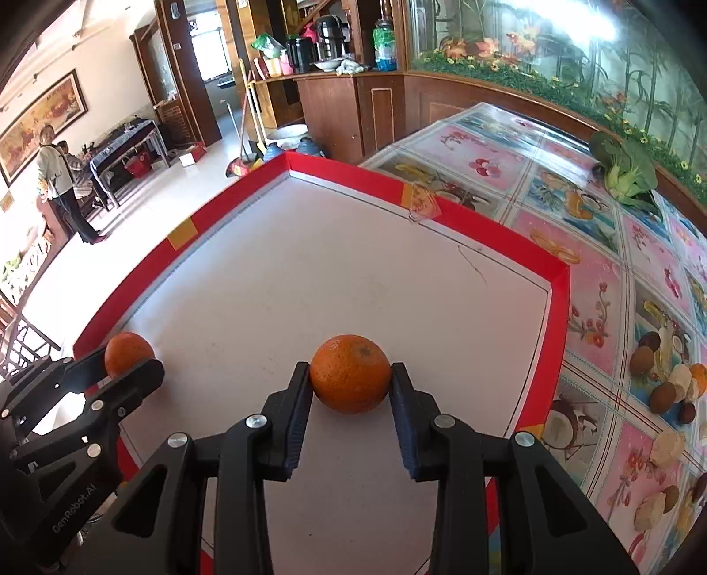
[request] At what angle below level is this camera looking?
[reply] 53°
